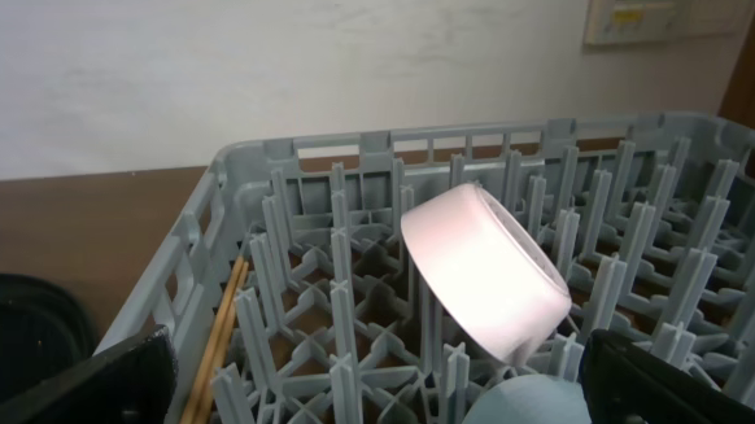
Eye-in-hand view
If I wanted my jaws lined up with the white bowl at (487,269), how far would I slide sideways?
6.0 cm to the right
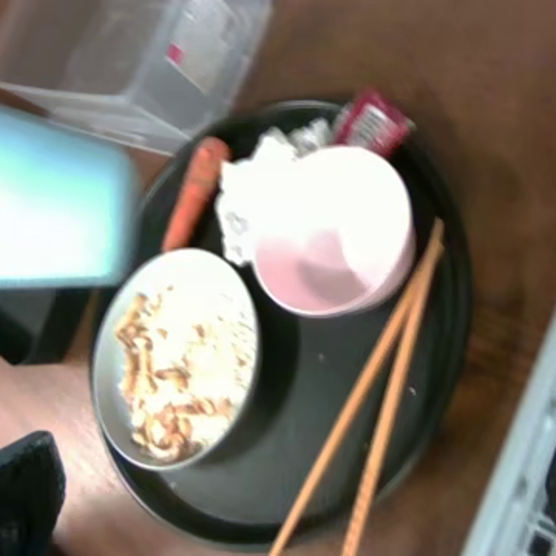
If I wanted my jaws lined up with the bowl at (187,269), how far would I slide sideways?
10.2 cm to the left
